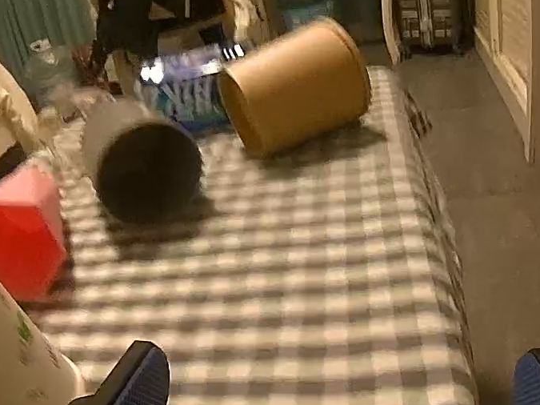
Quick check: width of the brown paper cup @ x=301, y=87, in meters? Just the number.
0.076
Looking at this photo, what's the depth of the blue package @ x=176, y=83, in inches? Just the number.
15.4
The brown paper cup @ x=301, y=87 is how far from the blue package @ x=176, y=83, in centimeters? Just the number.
13.0
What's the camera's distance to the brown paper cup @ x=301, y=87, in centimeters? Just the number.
32.9
